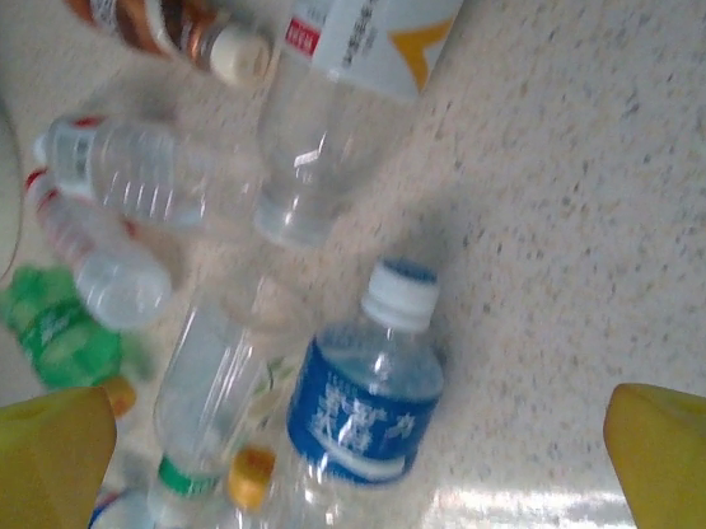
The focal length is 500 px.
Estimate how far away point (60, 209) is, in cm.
36.4
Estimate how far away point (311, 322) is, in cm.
28.9
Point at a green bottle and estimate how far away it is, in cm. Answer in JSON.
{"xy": [73, 351], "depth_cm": 36.3}
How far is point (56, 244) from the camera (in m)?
0.35
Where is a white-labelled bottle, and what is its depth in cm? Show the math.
Position in the image: (149, 172)
Edges: (134, 219), (159, 124)
Size in the image = √((159 - 134)² + (219 - 124)²) = 98 px
Physical size ≈ 5.8 cm
Distance = focal length · physical size / size in the image = 500 · 5.8 / 98 = 29.6 cm
